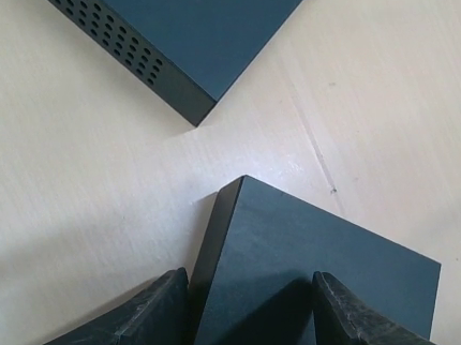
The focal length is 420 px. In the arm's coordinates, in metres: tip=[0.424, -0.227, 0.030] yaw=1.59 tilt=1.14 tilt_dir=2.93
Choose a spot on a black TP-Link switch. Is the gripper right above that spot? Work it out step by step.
Black TP-Link switch: pixel (186, 30)
Going straight down, the gripper lands at: (250, 279)
Gap right in the image: about -0.030 m
Gap up in the image: about 0.083 m
Image right, in the arm's axes = (cos(yaw), sin(yaw)) = (cos(1.59), sin(1.59)) = (-0.019, 1.000)
Image up, in the arm's axes = (-sin(yaw), cos(yaw)) = (-1.000, -0.019)
Move = gap right * image right + gap up * image up = -0.030 * (-0.019, 1.000) + 0.083 * (-1.000, -0.019) = (-0.082, -0.032) m
Goal = tip + move = (0.424, -0.227) + (-0.082, -0.032) = (0.342, -0.259) m
Length of the move = sqrt((-0.082)^2 + (-0.032)^2) = 0.088 m
Lined up (within 0.02 m)? 0.088 >= 0.02, so no
